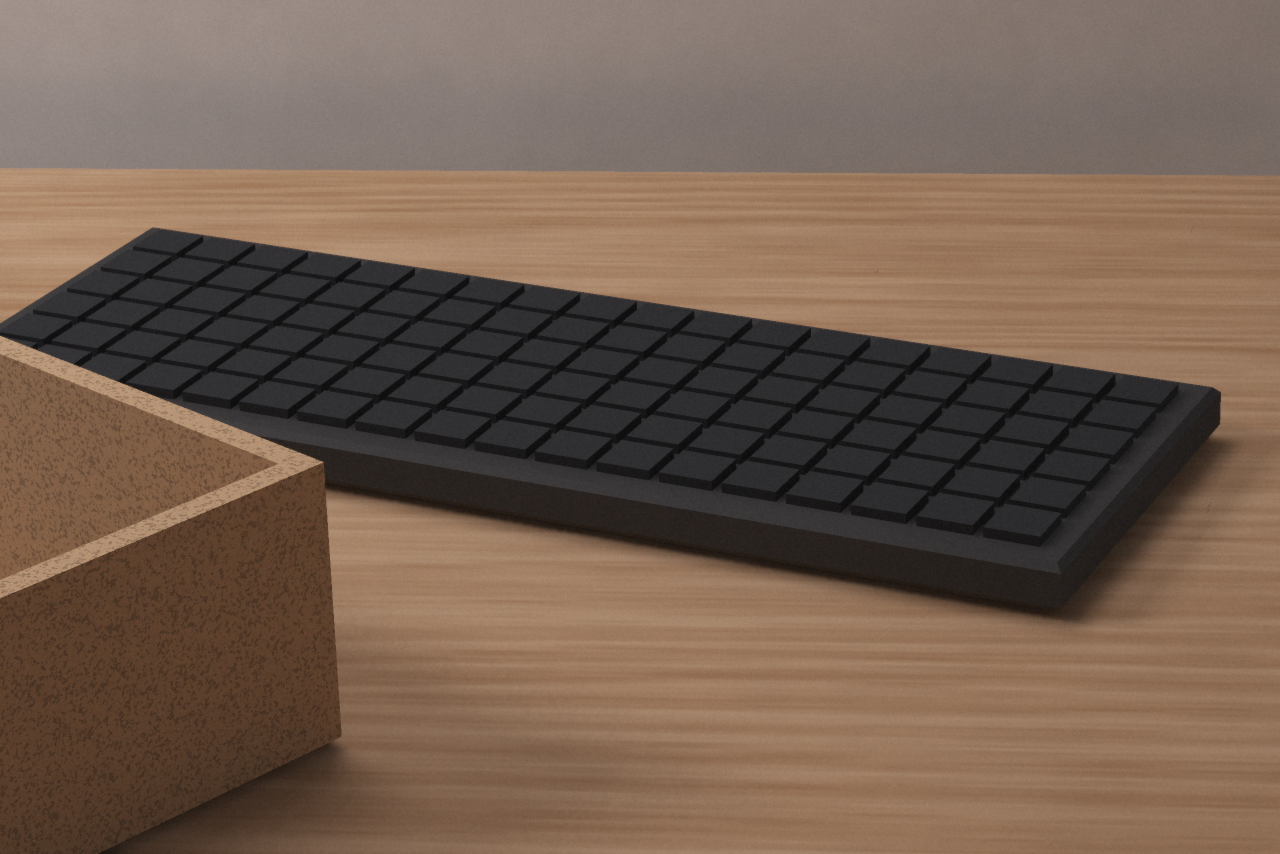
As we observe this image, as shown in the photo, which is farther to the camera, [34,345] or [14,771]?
[34,345]

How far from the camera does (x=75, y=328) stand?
1262 millimetres

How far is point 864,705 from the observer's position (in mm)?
1065

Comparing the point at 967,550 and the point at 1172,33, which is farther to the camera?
the point at 1172,33

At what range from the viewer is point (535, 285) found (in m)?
1.291

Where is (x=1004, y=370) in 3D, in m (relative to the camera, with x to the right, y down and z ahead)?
(0.105, -0.016, 1.211)

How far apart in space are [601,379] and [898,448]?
0.322 ft

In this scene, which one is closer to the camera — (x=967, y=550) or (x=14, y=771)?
(x=14, y=771)

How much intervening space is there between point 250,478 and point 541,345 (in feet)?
0.774

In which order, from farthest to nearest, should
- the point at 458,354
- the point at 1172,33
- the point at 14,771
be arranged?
the point at 1172,33, the point at 458,354, the point at 14,771

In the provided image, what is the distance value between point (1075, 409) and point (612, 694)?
0.604 feet

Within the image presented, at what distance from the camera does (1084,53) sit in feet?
4.771

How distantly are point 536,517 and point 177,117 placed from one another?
0.382 metres

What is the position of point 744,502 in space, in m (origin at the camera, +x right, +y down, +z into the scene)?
(0.028, 0.020, 1.140)

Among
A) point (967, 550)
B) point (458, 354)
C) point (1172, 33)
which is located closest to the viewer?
point (967, 550)

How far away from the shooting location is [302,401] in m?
1.208

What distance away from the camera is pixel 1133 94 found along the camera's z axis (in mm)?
1458

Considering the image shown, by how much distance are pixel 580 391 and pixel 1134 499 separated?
16.6cm

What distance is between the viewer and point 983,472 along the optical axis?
3.760ft

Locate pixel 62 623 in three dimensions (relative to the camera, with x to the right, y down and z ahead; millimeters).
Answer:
(-133, 45, 974)

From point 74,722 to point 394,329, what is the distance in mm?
292

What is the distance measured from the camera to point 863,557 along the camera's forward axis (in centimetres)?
112.3

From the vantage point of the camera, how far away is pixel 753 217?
1386mm
